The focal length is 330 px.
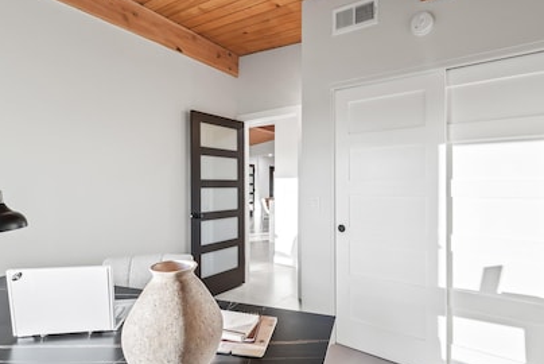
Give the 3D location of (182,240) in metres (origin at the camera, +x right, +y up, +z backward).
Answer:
(-0.89, -0.57, -3.27)

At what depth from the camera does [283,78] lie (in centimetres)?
358

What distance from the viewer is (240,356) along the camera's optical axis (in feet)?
3.39

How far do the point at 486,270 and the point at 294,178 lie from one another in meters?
3.41

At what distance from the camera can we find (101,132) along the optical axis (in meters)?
2.57

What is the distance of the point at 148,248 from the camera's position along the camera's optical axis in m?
2.92

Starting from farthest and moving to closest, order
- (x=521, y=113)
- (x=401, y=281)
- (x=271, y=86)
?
(x=271, y=86) > (x=401, y=281) > (x=521, y=113)

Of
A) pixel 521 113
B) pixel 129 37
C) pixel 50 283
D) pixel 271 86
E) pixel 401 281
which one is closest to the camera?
pixel 50 283

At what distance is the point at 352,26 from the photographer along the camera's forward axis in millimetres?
2476

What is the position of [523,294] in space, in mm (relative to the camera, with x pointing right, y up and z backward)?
(1470, -654, -1924)

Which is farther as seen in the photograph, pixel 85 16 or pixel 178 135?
pixel 178 135

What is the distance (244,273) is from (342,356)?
181cm

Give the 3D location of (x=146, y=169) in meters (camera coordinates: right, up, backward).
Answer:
(-1.13, 0.12, -2.93)

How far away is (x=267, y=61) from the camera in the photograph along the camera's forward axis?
3711 millimetres

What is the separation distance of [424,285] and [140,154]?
2.47 metres

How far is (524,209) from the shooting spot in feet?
6.27

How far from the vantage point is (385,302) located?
7.80 feet

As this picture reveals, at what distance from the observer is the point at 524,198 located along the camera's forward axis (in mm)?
1910

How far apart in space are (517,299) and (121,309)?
2.15m

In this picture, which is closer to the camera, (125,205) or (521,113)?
(521,113)

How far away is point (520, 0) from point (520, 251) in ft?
4.83

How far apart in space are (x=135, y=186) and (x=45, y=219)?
2.42 feet

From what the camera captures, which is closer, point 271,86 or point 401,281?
point 401,281
